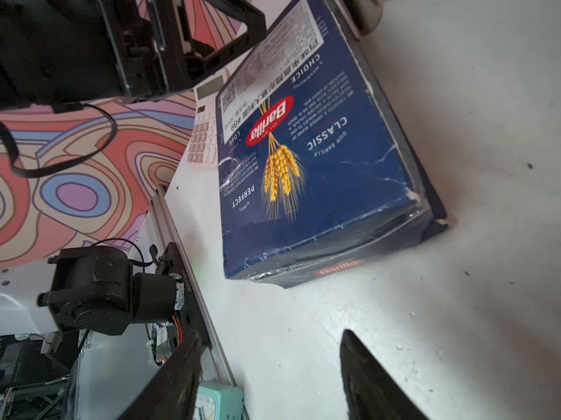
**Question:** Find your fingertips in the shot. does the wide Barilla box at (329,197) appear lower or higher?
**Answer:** higher

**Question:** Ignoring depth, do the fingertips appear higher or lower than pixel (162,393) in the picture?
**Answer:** higher

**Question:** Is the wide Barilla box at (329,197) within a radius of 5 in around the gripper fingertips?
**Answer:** yes

